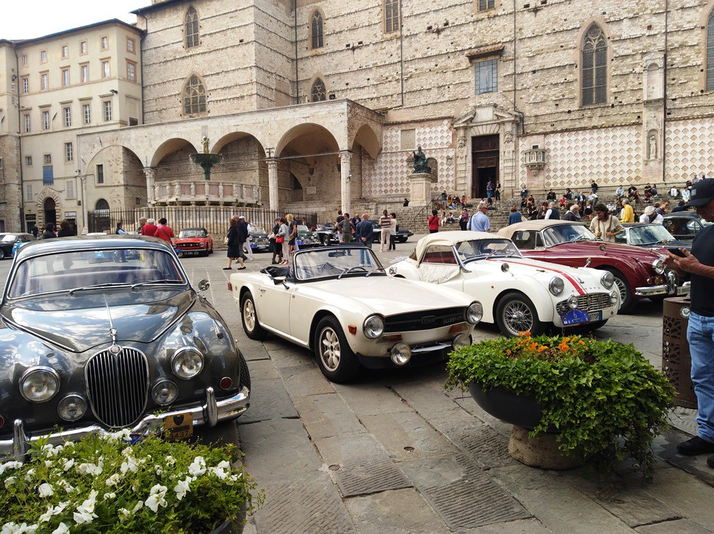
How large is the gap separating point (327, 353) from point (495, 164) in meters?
27.7

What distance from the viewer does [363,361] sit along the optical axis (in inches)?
198

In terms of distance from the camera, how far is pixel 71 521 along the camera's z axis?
5.09ft

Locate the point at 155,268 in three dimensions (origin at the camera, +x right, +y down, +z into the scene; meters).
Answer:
(-1.99, 0.01, 5.04)

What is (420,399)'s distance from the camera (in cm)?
479

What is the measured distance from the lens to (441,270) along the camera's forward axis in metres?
7.84

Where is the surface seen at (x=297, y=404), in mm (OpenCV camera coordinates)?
(-553, 1277, 4727)

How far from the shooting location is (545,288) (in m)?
6.47

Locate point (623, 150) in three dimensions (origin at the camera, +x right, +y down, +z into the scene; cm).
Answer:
(1424, -625, 2728)

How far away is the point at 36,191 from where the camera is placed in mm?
42938

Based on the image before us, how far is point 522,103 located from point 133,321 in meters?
30.3

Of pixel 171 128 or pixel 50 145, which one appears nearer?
pixel 171 128

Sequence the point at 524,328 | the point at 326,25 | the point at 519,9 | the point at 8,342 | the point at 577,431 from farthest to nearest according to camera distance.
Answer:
the point at 326,25 > the point at 519,9 > the point at 524,328 > the point at 8,342 > the point at 577,431

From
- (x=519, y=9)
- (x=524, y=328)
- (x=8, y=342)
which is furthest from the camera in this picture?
(x=519, y=9)

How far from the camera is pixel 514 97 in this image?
30.2 meters

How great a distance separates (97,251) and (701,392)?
5.13 meters

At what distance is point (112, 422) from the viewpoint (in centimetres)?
332

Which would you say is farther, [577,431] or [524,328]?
[524,328]

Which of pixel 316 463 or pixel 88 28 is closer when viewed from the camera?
pixel 316 463

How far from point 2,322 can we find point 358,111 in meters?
29.2

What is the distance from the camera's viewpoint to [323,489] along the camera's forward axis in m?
3.21

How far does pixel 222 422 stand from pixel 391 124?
31451 mm

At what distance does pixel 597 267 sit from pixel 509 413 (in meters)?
6.22
